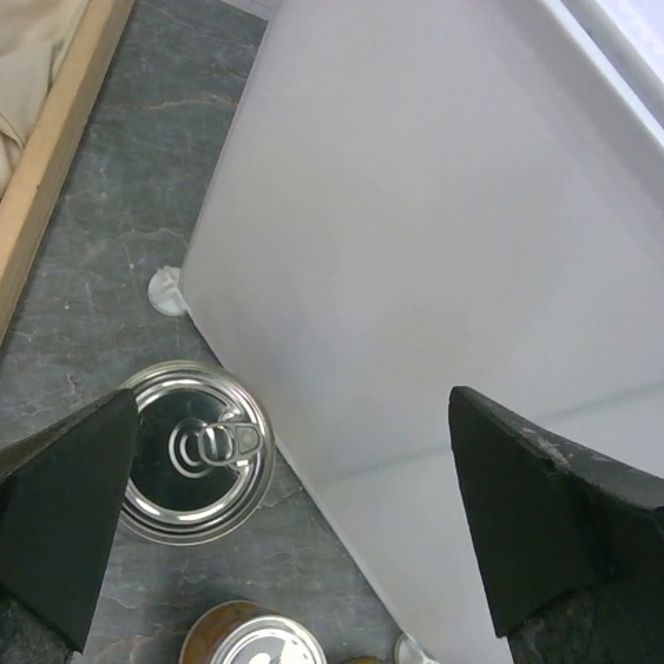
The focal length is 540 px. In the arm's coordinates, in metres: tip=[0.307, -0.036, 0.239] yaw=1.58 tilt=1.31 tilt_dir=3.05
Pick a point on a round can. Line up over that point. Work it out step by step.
Round can: pixel (237, 632)
Going straight down, the gripper lands at: (204, 469)
Gap right in the image ~ 0.027 m
Gap up in the image ~ -0.073 m
Image right, in the arm's axes = (cos(yaw), sin(yaw)) = (cos(1.58), sin(1.58)) = (-0.009, 1.000)
Image up, in the arm's axes = (-sin(yaw), cos(yaw)) = (-1.000, -0.009)
Move = gap right * image right + gap up * image up = 0.027 * (-0.009, 1.000) + (-0.073) * (-1.000, -0.009) = (0.073, 0.028) m
Target = tip + move = (0.307, -0.036) + (0.073, 0.028) = (0.380, -0.008) m
Length of the move = sqrt(0.073**2 + 0.028**2) = 0.078 m
Already lined up (within 0.02 m)? 0.078 >= 0.02, so no
